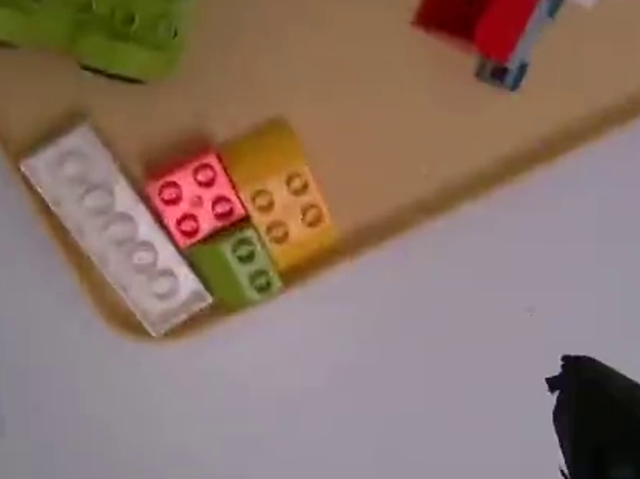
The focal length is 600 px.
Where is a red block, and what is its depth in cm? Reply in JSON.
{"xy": [195, 198], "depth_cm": 25.2}
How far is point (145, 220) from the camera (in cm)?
25.9
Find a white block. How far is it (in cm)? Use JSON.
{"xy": [75, 175], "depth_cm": 24.9}
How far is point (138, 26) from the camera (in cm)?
22.7
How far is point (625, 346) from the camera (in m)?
0.346
